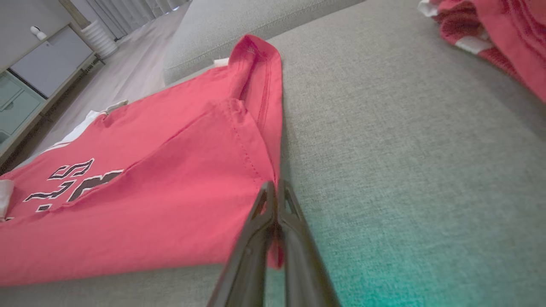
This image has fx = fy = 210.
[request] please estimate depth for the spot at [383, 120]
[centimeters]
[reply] 13.4cm
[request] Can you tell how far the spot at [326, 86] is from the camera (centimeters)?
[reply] 17.0cm
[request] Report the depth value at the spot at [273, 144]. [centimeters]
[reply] 14.3cm
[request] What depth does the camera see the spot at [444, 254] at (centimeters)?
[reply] 8.9cm
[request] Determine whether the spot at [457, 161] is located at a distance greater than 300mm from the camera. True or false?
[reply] false
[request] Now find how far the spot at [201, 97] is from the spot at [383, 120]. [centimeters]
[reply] 17.9cm
